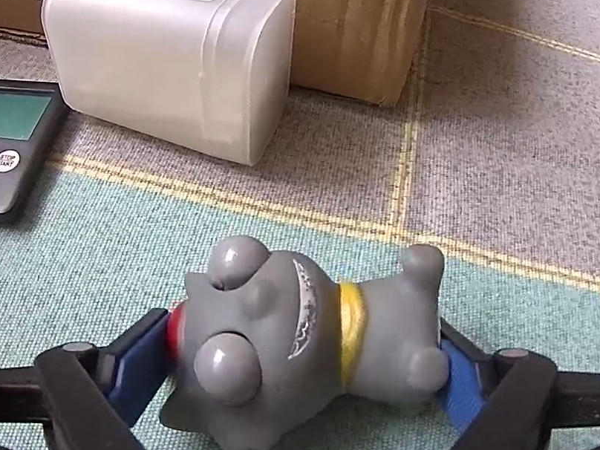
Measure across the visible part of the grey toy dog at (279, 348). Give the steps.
Physical size ≈ 6.2 cm
Endpoints: (169, 343), (447, 357)
Apparent size = √((447 - 169)² + (357 - 343)²) = 278 px
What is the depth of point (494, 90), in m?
0.247
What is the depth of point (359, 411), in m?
0.154
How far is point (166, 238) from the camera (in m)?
0.185
